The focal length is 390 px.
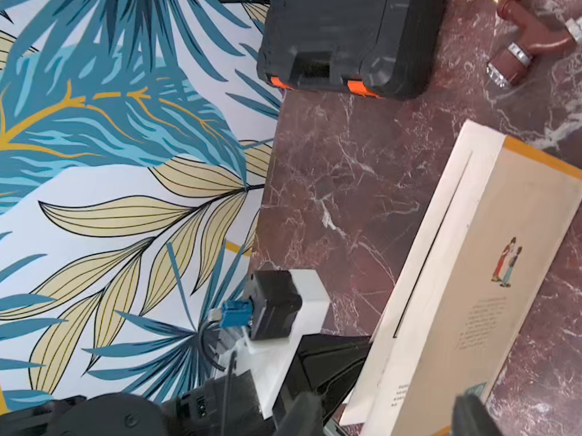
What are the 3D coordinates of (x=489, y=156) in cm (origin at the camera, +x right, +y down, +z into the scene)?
(12.4, -3.5, 22.2)

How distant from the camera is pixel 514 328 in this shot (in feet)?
1.136

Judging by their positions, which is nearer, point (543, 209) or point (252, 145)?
point (543, 209)

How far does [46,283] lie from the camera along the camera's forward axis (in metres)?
0.750

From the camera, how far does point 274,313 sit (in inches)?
9.80

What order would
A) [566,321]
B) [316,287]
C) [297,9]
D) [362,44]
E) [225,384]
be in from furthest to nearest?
[297,9]
[362,44]
[566,321]
[225,384]
[316,287]

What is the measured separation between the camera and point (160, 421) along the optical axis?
0.765ft

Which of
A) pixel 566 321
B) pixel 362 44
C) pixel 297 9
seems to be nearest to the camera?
pixel 566 321

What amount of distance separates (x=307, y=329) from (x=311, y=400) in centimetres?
17.1

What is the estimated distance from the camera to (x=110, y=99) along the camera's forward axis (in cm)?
72.9

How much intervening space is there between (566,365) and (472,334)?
11.0cm

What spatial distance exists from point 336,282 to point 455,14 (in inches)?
15.51

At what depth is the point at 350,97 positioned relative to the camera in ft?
2.027

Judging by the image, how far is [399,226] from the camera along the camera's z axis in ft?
1.665

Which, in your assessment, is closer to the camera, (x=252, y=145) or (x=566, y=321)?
(x=566, y=321)

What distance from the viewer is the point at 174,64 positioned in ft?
2.496

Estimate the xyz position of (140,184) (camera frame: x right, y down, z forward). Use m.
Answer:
(-0.253, -0.060, 0.781)

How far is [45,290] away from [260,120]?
0.452 m

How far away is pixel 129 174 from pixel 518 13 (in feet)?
2.172

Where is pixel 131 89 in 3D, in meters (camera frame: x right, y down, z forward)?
(-0.258, -0.206, 0.739)

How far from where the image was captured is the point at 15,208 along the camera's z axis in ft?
2.319

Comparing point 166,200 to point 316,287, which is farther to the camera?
point 166,200

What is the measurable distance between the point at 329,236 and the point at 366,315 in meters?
0.139
